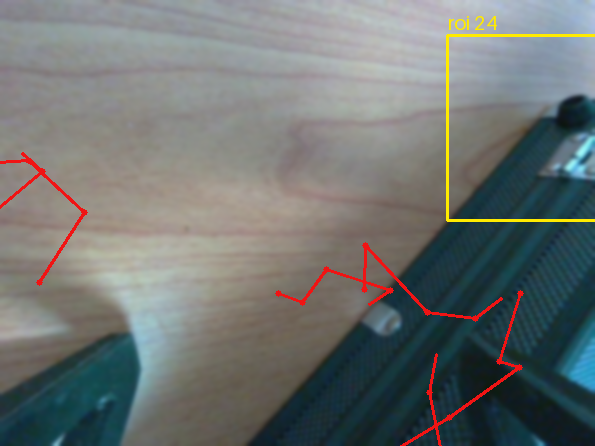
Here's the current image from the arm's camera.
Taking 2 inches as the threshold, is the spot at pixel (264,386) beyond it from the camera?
yes
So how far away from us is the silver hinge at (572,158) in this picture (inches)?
5.7 inches
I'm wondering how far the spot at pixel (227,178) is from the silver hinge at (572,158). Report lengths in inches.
5.4 inches
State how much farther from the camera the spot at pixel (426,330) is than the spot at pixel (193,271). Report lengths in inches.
0.8 inches
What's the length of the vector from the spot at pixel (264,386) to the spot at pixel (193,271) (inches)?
2.0 inches
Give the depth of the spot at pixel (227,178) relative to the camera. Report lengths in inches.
4.1 inches
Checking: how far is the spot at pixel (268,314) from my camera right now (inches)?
4.7 inches
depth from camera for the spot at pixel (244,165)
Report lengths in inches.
4.2 inches
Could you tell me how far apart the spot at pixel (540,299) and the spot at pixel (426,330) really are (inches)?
1.4 inches
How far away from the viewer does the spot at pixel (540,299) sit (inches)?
4.5 inches
